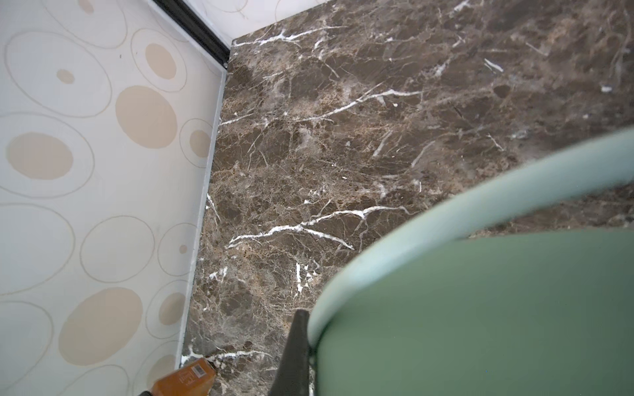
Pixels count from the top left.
<question>Now find how far the surface at column 456, row 168 is from the surface at column 88, row 345. Use a full sentence.</question>
<answer>The straight-line distance between the surface at column 88, row 345 and the surface at column 456, row 168 is 576 mm.</answer>
<question>Of the surface at column 88, row 345 and the surface at column 172, row 28, is the latter farther from the camera? Yes or no?</question>
<answer>yes</answer>
<question>between the surface at column 441, row 52 and the surface at column 359, row 24 which is further from camera
Use a full sentence.</question>
<answer>Depth comparison of the surface at column 441, row 52 and the surface at column 359, row 24: the farther is the surface at column 359, row 24.</answer>
